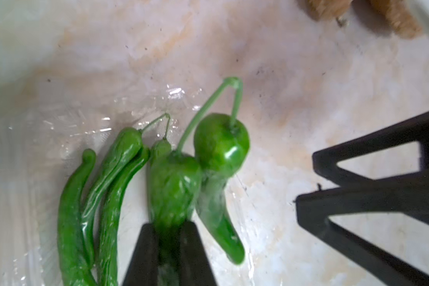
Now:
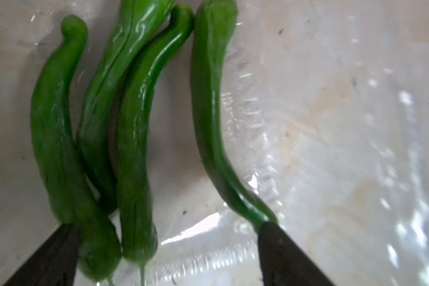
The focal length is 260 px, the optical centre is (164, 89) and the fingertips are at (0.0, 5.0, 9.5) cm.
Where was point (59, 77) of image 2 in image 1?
[78, 184]
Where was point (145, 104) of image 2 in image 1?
[120, 198]
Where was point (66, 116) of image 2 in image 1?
[79, 205]
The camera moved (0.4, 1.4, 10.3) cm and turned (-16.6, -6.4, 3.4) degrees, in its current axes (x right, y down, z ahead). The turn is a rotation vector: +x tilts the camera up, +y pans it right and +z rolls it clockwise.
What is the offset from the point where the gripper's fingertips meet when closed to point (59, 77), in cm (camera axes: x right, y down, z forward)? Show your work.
Same point in image 1: (78, 184)
Lens distortion: small
Without the rotation = (78, 184) rotated by (16.6, 6.4, -3.4) degrees = (117, 107)
Parallax in x = 117 - 59 = 58 px
Pixels from centre = 117 - 164 = -47 px
Depth = (focal length * move right - pixels from centre * move ahead) / parallax = (260 * 0.4 - (-47) * 10.3) / 58 = (104 - (-484.1)) / 58 = 588.1 / 58 = 10.1 cm
Right of the camera = (x - centre x) * depth / focal length = (59 - 164) * 10.1 / 260 = -4.1 cm
Down from the camera = (y - centre y) * depth / focal length = (77 - 89) * 10.1 / 260 = -0.5 cm
Offset = (right, down, depth) - fingertips = (-4.1, -0.5, 10.1) - (0.0, 5.0, 9.5) = (-4.1, -5.5, 0.6) cm
Is that point where the fingertips would close? no
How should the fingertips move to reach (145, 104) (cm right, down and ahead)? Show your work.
Same point in image 1: (120, 198)
Lens distortion: small, but non-square pixels can throw off triangulation
Depth by eye ~ 10.6 cm
Right of the camera = (x - centre x) * depth / focal length = (145 - 164) * 10.6 / 260 = -0.8 cm
Down from the camera = (y - centre y) * depth / focal length = (104 - 89) * 10.6 / 260 = 0.6 cm
Offset = (right, down, depth) - fingertips = (-0.8, 0.6, 10.6) - (0.0, 5.0, 9.5) = (-0.8, -4.4, 1.1) cm
Is that point where the fingertips would close? no
